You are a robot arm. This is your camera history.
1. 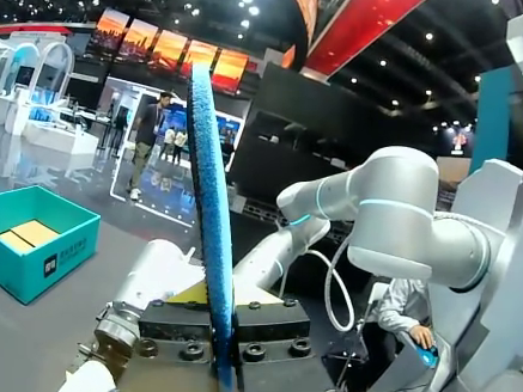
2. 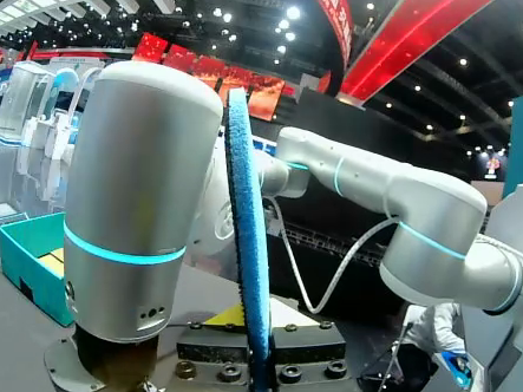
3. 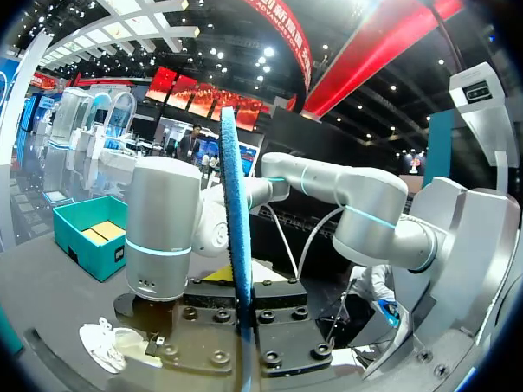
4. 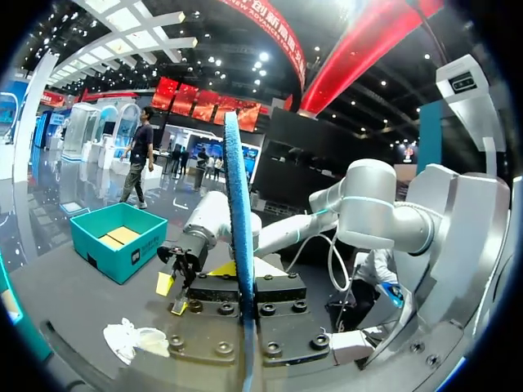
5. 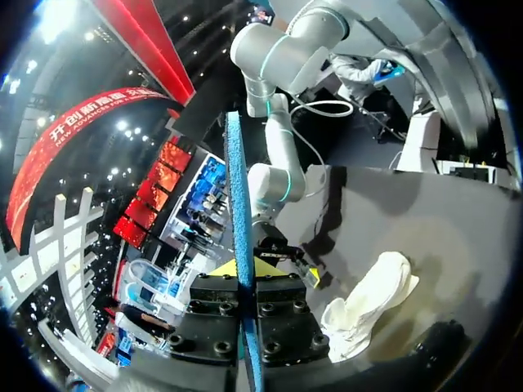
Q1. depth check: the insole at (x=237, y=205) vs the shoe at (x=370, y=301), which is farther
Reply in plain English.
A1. That would be the shoe.

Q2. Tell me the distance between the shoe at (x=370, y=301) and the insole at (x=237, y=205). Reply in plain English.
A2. They're about 1.0 ft apart.

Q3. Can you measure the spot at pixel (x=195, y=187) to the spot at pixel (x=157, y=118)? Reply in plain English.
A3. Roughly 9.9 ft.

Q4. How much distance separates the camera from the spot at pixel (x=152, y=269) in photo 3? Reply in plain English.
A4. 0.6 ft from the camera.

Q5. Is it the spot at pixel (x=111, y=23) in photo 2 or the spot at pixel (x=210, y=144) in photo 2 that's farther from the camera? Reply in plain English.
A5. It's the spot at pixel (x=111, y=23) in photo 2.

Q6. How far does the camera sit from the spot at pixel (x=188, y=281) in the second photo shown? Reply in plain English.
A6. The spot at pixel (x=188, y=281) in the second photo shown sits about 2.9 ft away.

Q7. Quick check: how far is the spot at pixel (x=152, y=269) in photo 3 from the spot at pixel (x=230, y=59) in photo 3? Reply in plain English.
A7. Just about 22.0 ft.

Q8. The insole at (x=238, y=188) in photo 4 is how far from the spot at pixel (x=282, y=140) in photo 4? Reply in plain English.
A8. About 7.6 ft.

